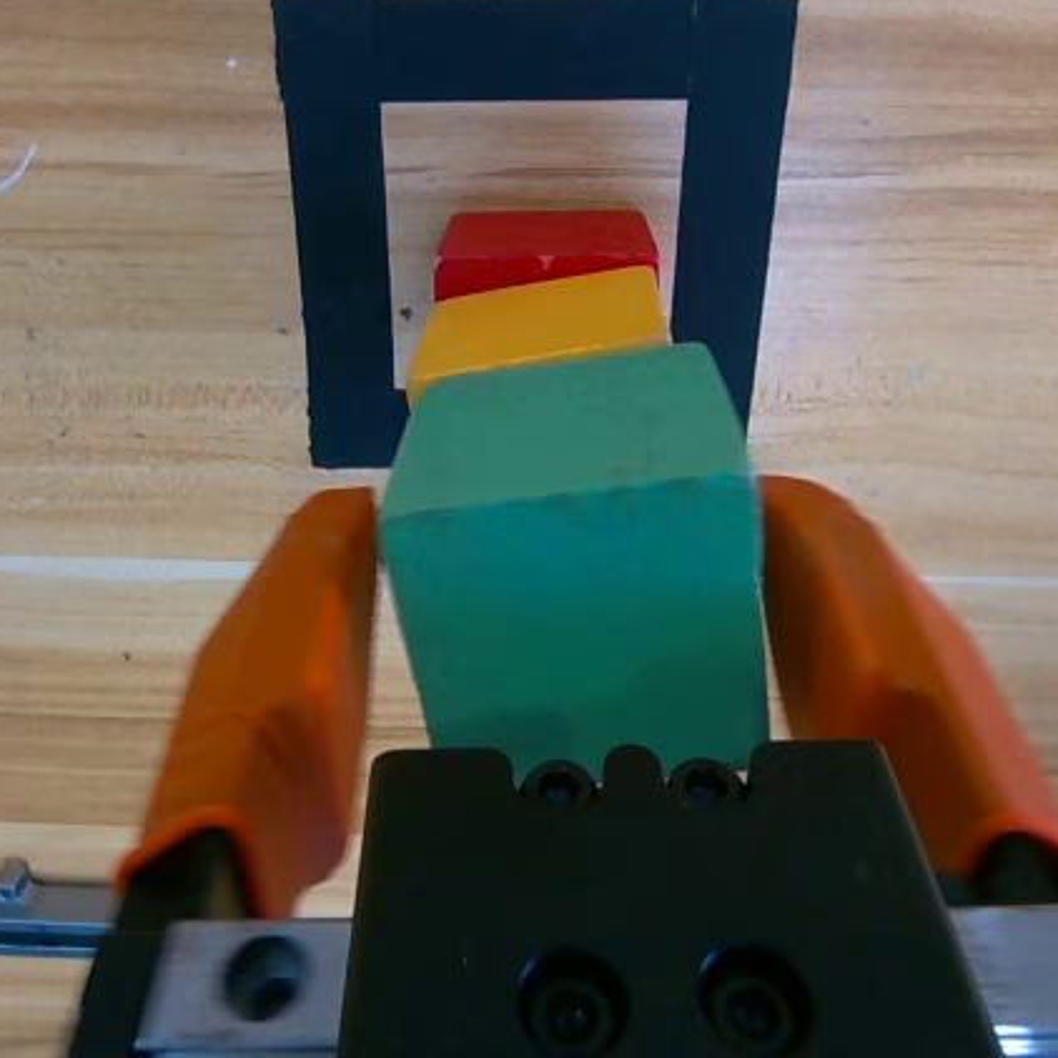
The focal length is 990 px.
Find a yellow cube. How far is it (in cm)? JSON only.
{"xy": [597, 312], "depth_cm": 15.6}
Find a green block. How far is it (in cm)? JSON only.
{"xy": [570, 530], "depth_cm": 10.7}
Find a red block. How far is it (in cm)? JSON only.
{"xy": [497, 249], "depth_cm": 17.8}
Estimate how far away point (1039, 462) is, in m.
0.23
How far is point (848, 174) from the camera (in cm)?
20.3
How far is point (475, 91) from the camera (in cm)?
19.9
